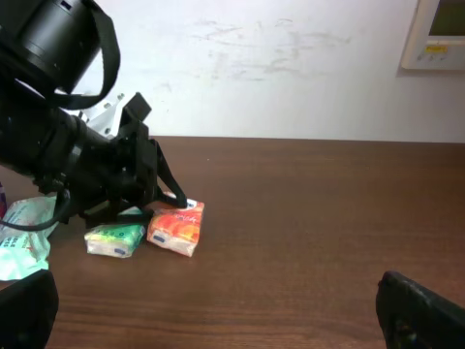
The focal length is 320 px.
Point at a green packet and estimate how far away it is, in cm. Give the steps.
Position in the image: (112, 240)
Endpoints: (85, 241), (139, 241)
Apparent size = 139 − 85 = 54 px
True size ≈ 5.7 cm
Depth = focal length × true size ÷ apparent size = 320 × 5.7 ÷ 54 = 33.8 cm
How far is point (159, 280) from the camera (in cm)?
31.4
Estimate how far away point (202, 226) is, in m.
0.39
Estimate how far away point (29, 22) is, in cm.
18.9
